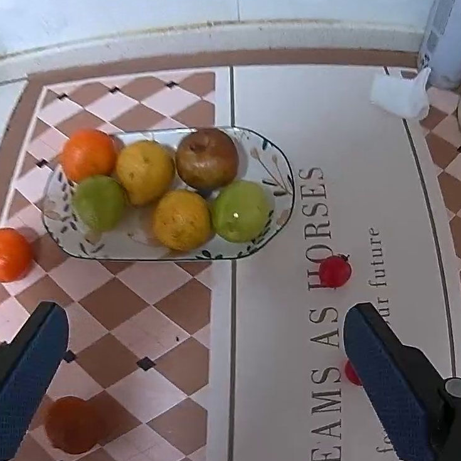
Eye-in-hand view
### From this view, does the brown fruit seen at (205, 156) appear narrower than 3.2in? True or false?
true

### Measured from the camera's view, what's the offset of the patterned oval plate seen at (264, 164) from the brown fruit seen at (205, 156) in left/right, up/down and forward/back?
2.6in to the right, then 0.1in down, then 1.8in forward

